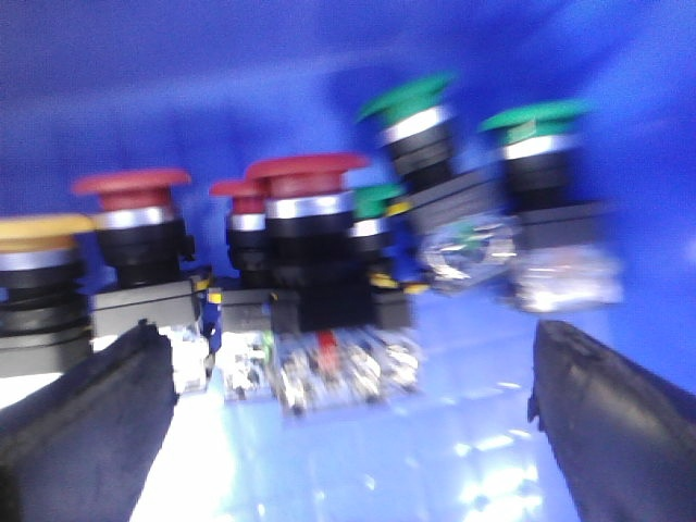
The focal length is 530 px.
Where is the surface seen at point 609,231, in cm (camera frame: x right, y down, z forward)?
(10.1, -0.2, 20.8)

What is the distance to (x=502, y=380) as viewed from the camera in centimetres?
22.0

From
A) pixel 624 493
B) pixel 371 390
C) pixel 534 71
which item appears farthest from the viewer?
pixel 534 71

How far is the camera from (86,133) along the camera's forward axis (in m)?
0.20

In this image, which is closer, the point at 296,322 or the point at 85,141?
the point at 296,322

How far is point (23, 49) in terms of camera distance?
0.512 feet

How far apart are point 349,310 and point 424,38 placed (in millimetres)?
117

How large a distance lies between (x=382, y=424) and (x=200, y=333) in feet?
0.27

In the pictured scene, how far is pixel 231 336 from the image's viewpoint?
182 millimetres

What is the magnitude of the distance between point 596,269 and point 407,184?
76 millimetres

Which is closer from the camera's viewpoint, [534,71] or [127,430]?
[127,430]

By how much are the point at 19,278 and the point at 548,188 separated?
0.18 m

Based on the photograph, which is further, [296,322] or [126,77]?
[126,77]

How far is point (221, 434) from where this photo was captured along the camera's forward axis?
0.673 feet

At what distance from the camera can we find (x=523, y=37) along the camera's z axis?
216 mm

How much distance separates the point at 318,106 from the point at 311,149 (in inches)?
0.70

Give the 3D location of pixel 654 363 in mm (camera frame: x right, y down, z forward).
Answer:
(117, 49, 206)

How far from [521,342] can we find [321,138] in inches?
4.65

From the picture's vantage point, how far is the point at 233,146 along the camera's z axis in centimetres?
21.2

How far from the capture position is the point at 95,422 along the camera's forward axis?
77mm

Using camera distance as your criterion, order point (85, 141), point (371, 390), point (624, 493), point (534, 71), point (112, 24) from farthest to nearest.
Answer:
point (534, 71), point (85, 141), point (371, 390), point (112, 24), point (624, 493)

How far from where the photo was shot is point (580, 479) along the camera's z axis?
91mm

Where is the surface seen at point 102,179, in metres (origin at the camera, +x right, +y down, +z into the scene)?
(-0.077, -0.018, 0.167)
